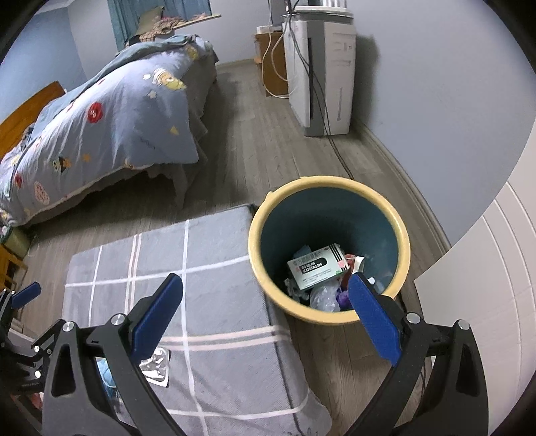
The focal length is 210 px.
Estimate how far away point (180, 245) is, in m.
0.360
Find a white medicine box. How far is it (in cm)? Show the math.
Position in the image: (317, 267)
Edges: (312, 251), (324, 281)
Size in the image = sqrt((324 - 312)^2 + (281 - 251)^2) = 32 px
True size: about 7.1 cm
Distance from the camera = focal length * true size / size in the image = 210 * 7.1 / 32 = 46.6 cm
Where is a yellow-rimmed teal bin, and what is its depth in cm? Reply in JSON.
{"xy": [330, 248], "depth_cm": 45.1}
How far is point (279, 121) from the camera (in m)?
1.059
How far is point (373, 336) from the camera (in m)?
0.073
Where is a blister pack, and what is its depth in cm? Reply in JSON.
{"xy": [156, 364], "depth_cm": 22.7}
